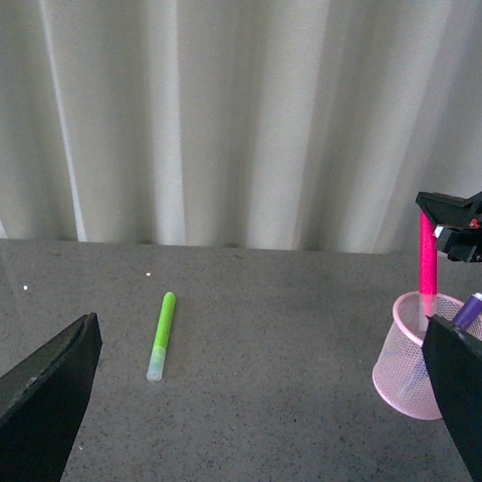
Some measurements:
Is the purple pen at (477, 301) sitting left or right of the fingertips?
right

How far apart are the fingertips and the green marker at (156, 366)? Give it in centimeters. Digits only.
35.9

Say the depth of the purple pen at (477, 301). Give it in centimeters. Digits only.
37.8

How big is the sideways gap from the hand to the pink pen at (428, 261), and which way? Give it in centimeters. Digits only. Count left as positive.
-19.0

